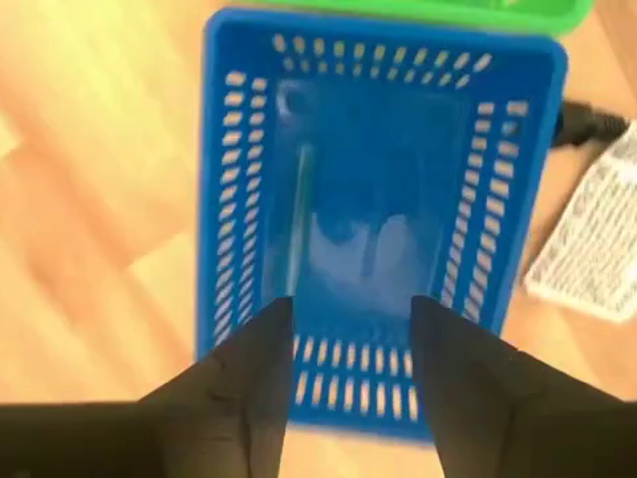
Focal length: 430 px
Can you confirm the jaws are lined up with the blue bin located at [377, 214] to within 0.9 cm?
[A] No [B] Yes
A
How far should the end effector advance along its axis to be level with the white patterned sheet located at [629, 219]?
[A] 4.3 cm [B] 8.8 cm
B
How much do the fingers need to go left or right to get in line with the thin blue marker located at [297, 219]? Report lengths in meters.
0.018 m to the left
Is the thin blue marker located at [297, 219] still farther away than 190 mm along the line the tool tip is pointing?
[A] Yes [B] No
B
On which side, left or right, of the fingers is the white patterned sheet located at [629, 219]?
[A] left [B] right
B
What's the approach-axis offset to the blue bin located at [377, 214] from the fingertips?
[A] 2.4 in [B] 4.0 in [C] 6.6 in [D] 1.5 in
B
